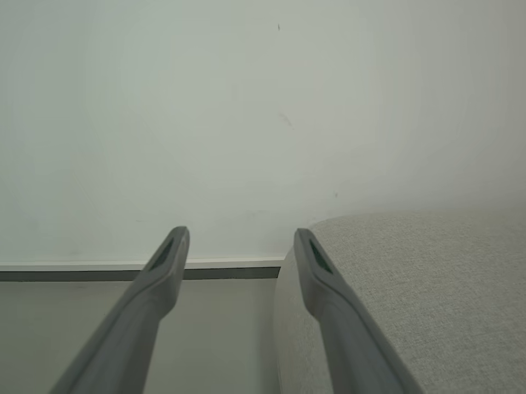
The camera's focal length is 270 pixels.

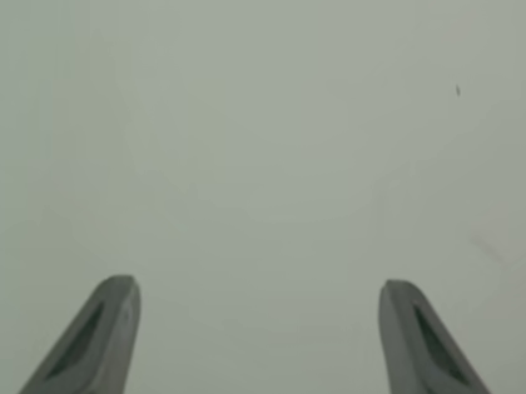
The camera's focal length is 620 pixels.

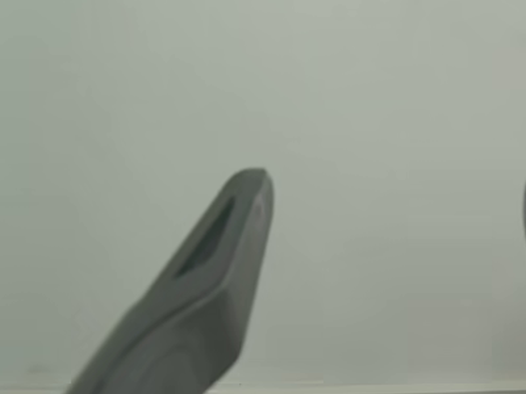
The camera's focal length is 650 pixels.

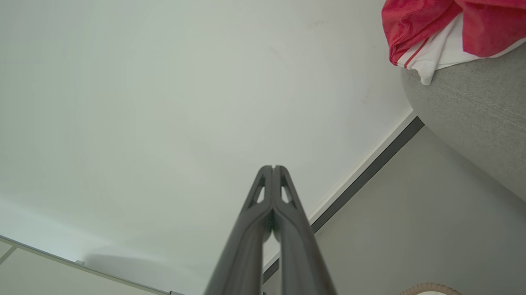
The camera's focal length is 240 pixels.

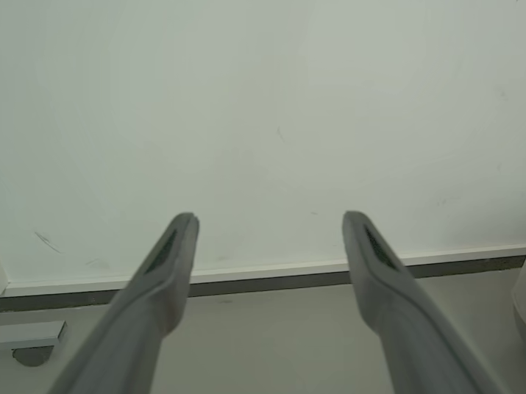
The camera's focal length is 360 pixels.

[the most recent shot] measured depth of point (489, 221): 804 mm
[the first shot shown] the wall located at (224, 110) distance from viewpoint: 547 mm
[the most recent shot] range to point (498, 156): 728 mm
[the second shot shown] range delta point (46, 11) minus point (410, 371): 564 mm
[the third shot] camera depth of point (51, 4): 607 mm
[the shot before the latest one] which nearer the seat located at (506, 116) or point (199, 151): the seat located at (506, 116)
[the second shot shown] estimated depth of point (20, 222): 698 mm
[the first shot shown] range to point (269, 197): 640 mm
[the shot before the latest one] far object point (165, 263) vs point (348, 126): point (165, 263)
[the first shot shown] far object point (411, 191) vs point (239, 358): point (411, 191)
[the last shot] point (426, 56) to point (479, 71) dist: 113 mm
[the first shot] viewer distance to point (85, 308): 630 mm
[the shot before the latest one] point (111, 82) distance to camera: 629 mm
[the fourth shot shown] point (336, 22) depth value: 543 mm
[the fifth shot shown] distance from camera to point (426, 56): 618 mm
